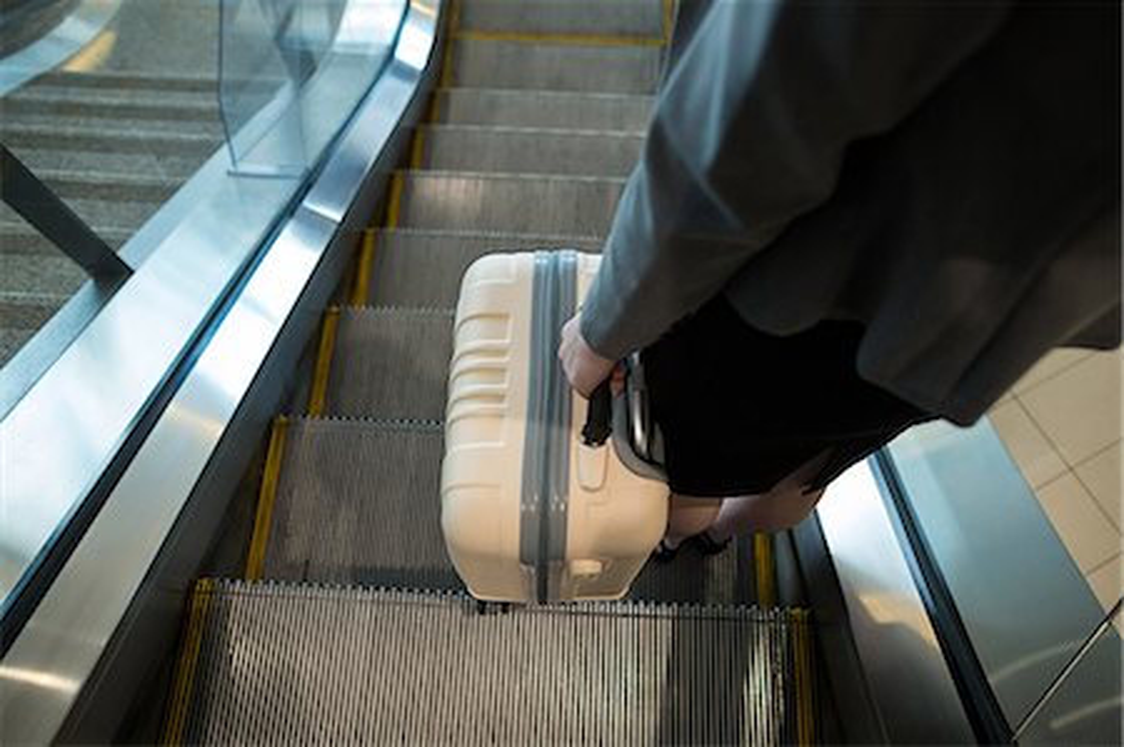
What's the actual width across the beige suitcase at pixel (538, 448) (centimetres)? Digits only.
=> 30.7
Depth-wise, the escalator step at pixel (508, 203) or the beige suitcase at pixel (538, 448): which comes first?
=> beige suitcase
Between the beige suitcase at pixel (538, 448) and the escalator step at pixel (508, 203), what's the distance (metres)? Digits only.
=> 1.936
